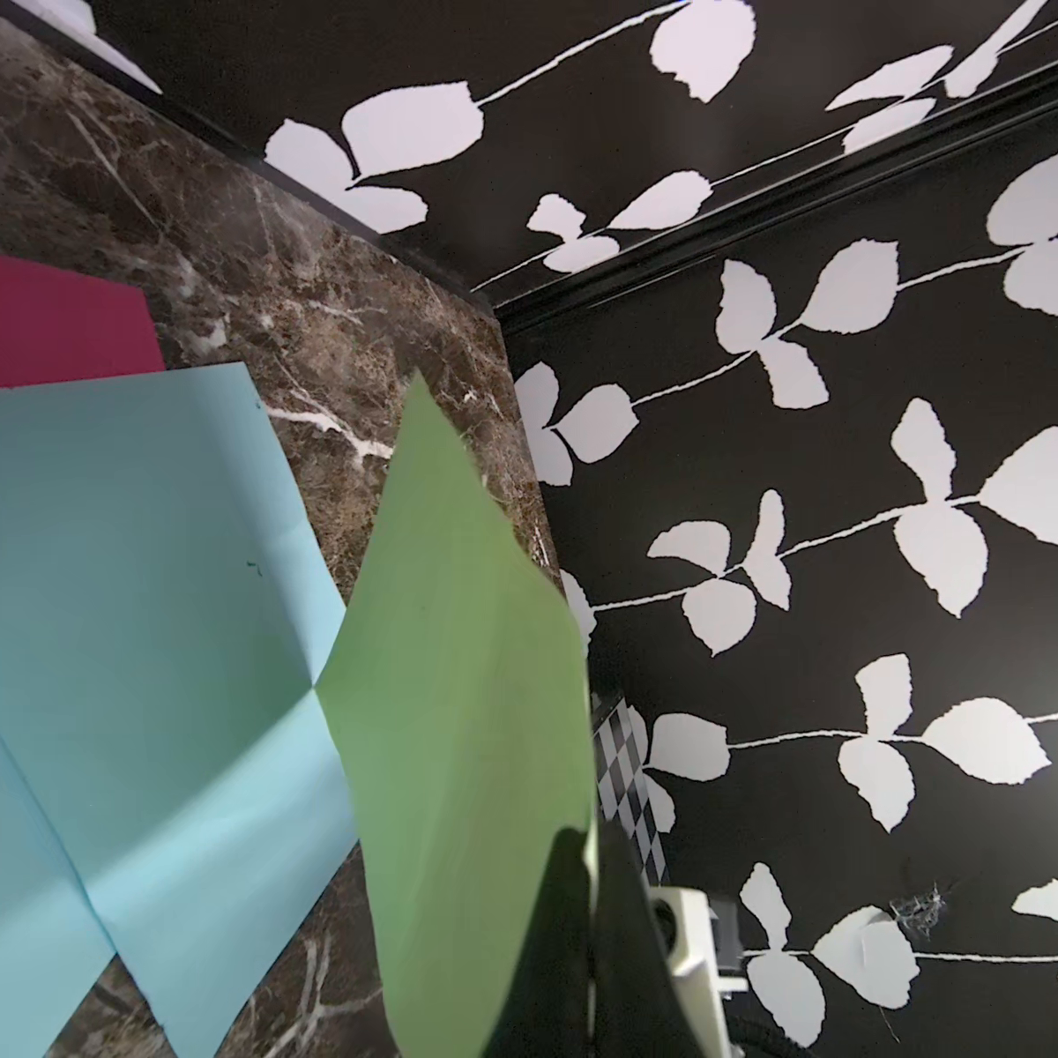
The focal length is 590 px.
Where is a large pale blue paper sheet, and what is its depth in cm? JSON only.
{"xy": [92, 516], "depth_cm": 20.4}
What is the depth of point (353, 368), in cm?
36.8
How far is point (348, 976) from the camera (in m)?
0.255
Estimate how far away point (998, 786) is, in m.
0.590
